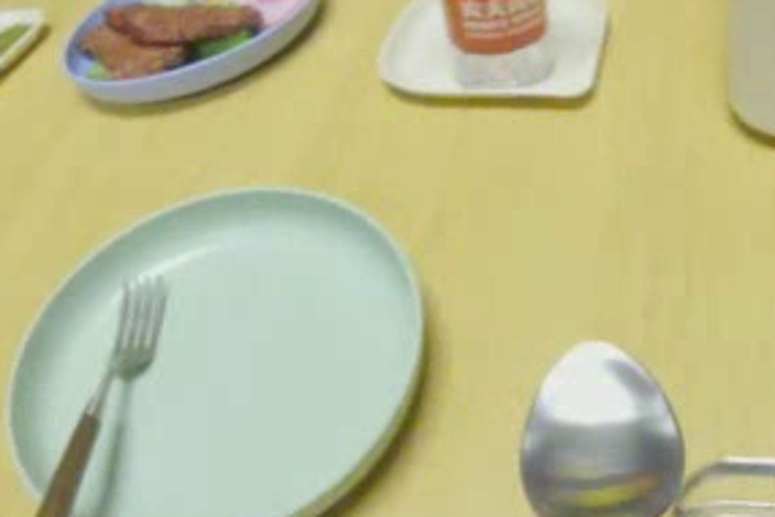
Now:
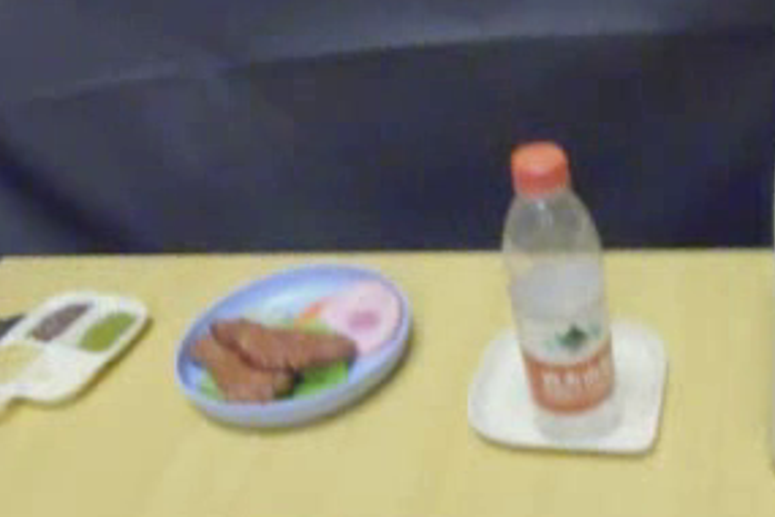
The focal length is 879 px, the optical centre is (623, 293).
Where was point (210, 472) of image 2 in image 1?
[90, 159]
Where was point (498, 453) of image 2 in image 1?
[411, 105]
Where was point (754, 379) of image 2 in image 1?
[708, 29]
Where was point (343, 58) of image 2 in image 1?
out of view
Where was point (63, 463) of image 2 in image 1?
out of view
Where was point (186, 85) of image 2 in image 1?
out of view
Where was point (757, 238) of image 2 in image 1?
out of view
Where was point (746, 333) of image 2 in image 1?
out of view
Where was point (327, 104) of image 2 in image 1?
out of view
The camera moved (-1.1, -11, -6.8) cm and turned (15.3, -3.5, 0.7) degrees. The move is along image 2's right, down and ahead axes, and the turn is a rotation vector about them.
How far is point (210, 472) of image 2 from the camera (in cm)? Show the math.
Match in image 1: (90, 159)
Lens distortion: too large to triangulate
Estimated depth ≈ 58.9 cm
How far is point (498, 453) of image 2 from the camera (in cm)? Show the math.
Match in image 1: (411, 105)
Lens distortion: too large to triangulate
Estimated depth ≈ 59.3 cm
